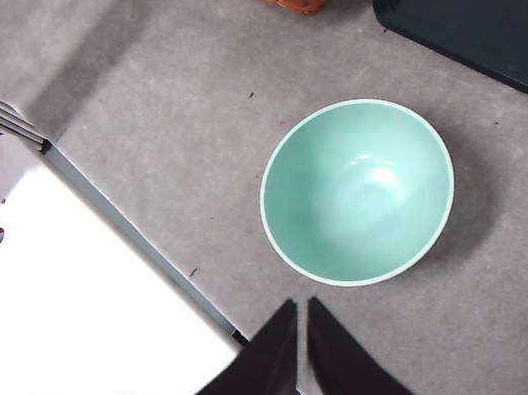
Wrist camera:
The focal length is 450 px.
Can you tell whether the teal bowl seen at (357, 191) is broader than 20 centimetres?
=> nope
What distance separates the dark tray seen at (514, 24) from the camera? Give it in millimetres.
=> 326 millimetres
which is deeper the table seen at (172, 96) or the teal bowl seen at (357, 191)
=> the table
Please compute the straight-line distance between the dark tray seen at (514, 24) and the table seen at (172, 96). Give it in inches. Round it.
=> 11 inches
